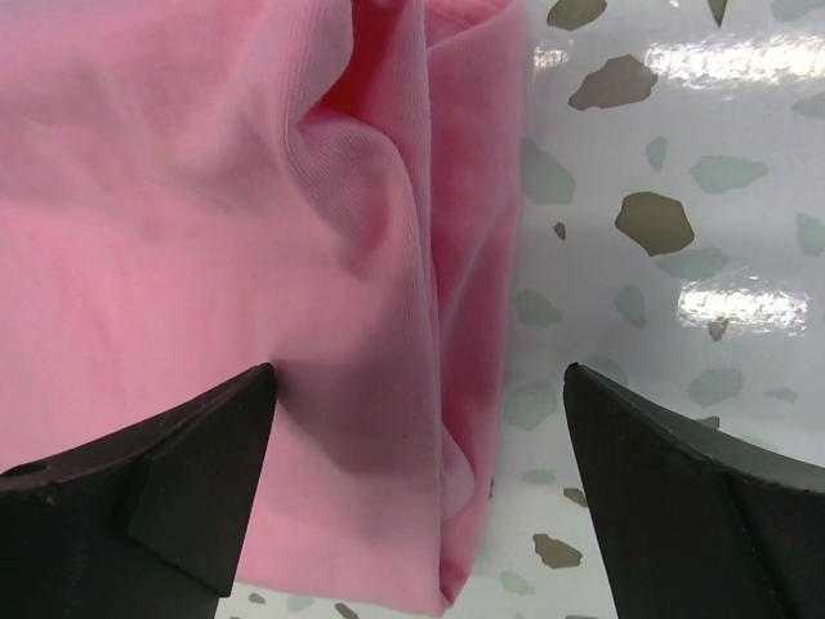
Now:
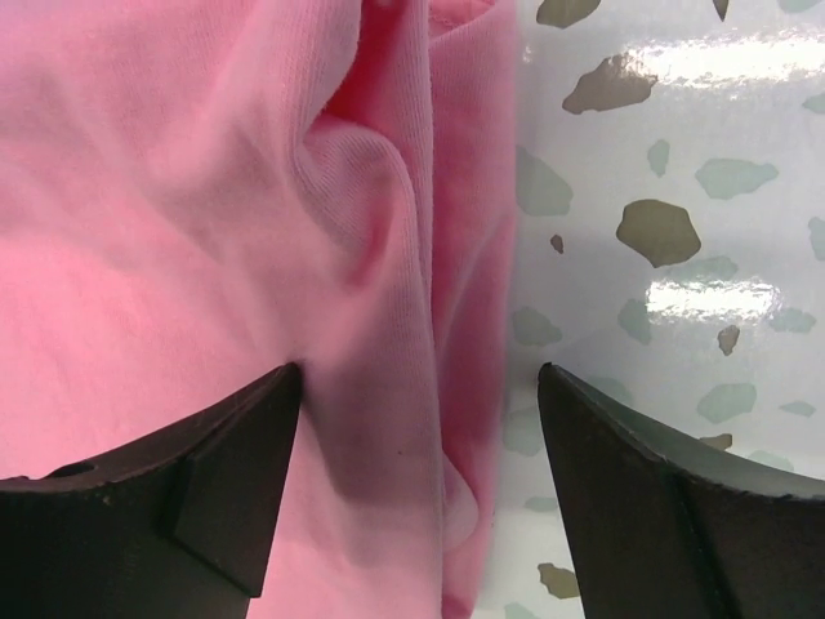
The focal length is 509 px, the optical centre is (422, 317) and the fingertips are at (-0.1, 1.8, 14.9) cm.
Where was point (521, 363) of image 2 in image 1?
[523, 341]
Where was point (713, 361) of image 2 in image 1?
[703, 347]
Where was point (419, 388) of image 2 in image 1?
[419, 370]
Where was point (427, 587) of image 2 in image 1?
[424, 555]
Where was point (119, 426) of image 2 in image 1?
[146, 387]
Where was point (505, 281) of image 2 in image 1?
[508, 266]
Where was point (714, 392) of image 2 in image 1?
[703, 376]
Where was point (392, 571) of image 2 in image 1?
[389, 541]
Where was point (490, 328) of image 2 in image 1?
[493, 309]
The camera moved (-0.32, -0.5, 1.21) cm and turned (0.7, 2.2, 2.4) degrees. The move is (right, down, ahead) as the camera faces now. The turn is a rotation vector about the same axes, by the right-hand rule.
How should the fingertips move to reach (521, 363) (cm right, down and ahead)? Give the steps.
Same point in image 1: (523, 341)
Lens distortion: small
With the camera's turn undone = (523, 341) rotated by (-0.7, -2.2, -2.4) degrees = (504, 343)
Disparity in y = 343 − 363 = -20 px
Pixels from centre = 343 − 317 = 26 px
Depth = (focal length × move down − pixels from centre × move ahead) ÷ disparity = (509 × (-0.5) − 26 × 1.21) ÷ (-20) = (-254.5 − 31.46) ÷ (-20) = -285.96 ÷ (-20) = 14.3 cm
Right of the camera = (x − centre x) × depth ÷ focal length = (521 − 422) × 14.3 ÷ 509 = 2.8 cm
Down from the camera = (y − centre y) × depth ÷ focal length = (363 − 317) × 14.3 ÷ 509 = 1.3 cm
From the fingertips = (right, down, depth) − fingertips = (2.8, 1.3, 14.3) − (-0.1, 1.8, 14.9) = (2.9, -0.5, -0.6) cm
Between the fingers? maybe
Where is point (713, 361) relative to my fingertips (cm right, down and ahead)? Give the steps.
Same point in image 1: (703, 347)
Lens distortion: small
With the camera's turn undone = (703, 347) rotated by (-0.7, -2.2, -2.4) degrees = (679, 341)
Disparity in x = 679 − 713 = -34 px
Pixels from centre = 679 − 422 = 257 px
Depth = (focal length × move right − pixels from centre × move ahead) ÷ disparity = (509 × (-0.32) − 257 × 1.21) ÷ (-34) = (-162.88 − 310.97) ÷ (-34) = -473.85 ÷ (-34) = 13.9 cm
Right of the camera = (x − centre x) × depth ÷ focal length = (713 − 422) × 13.9 ÷ 509 = 7.9 cm
Down from the camera = (y − centre y) × depth ÷ focal length = (361 − 317) × 13.9 ÷ 509 = 1.2 cm
From the fingertips = (right, down, depth) − fingertips = (7.9, 1.2, 13.9) − (-0.1, 1.8, 14.9) = (8.0, -0.6, -1.0) cm
Between the fingers? no
